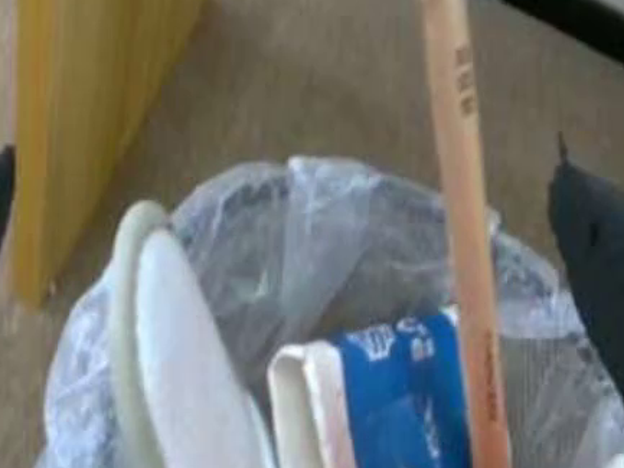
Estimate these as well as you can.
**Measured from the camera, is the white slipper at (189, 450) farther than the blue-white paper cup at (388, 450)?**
Nope.

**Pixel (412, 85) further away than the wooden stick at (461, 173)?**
Yep.

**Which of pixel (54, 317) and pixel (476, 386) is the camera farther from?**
Pixel (54, 317), by depth.

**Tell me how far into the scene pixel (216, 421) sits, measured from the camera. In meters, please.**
Roughly 0.229m from the viewpoint.

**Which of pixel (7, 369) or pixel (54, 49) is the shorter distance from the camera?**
It's pixel (54, 49).

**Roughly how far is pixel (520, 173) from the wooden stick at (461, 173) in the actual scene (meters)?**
That's roughly 0.588m.

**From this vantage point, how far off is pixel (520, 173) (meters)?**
Approximately 0.794m.

